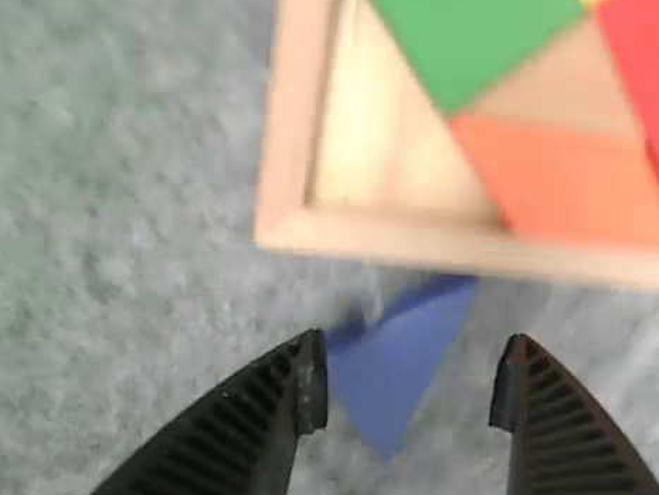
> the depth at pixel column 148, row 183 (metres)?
0.154 metres
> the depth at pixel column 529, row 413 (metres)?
0.103 metres
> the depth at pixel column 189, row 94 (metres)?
0.147 metres
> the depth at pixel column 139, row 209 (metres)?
0.157 metres
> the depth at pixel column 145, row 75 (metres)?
0.143 metres
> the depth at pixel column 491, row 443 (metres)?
0.219 metres
